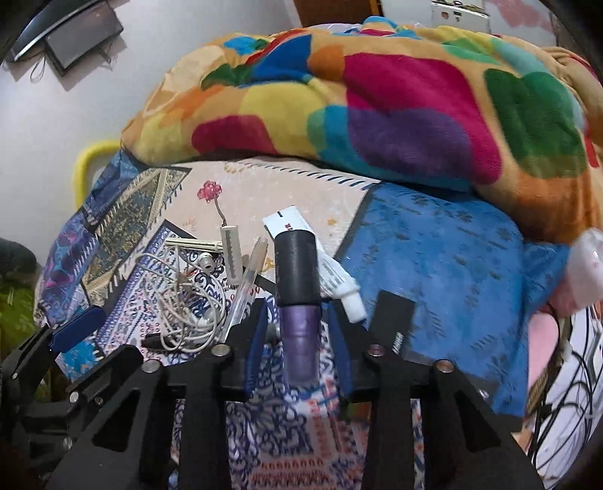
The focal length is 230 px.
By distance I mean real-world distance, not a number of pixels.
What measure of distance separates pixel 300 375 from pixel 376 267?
0.080 m

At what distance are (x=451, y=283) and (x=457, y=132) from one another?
0.418ft

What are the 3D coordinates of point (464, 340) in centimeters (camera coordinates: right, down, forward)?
(10.0, 5.3, 10.1)

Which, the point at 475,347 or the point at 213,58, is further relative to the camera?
the point at 213,58

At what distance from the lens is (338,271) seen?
0.441 feet

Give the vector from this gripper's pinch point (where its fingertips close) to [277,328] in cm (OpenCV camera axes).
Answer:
(-1.2, 1.3, 1.0)

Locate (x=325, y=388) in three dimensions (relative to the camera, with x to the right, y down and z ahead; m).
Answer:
(0.018, 0.079, 0.115)

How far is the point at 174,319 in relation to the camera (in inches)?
6.59

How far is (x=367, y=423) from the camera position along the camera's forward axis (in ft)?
0.320

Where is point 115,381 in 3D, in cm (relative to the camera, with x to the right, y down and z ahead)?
(-8.8, 6.5, 7.4)

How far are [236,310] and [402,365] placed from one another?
114 millimetres

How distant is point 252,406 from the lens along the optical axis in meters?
0.120

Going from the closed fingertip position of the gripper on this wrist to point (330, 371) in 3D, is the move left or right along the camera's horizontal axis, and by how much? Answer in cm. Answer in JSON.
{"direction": "right", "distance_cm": 2.0}

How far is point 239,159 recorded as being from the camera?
0.298 metres

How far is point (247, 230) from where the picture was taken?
18.7 centimetres

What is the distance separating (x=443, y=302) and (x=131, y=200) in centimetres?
42.2

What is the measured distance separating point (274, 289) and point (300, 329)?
0.151 feet

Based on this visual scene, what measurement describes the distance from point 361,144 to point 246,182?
0.118 meters

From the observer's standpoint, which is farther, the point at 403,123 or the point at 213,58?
the point at 213,58

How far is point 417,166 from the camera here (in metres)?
0.176

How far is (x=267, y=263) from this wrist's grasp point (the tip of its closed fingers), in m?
0.051

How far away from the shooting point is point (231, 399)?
65mm

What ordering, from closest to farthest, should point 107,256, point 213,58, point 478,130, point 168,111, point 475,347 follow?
point 475,347 → point 478,130 → point 107,256 → point 168,111 → point 213,58

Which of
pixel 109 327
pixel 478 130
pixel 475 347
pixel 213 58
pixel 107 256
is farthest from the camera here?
pixel 213 58

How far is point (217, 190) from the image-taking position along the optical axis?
22.5 cm

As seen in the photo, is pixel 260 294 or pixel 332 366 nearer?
pixel 332 366

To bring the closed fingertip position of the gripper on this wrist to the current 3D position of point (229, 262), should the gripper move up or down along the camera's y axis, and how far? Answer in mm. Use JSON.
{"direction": "up", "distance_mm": 27}
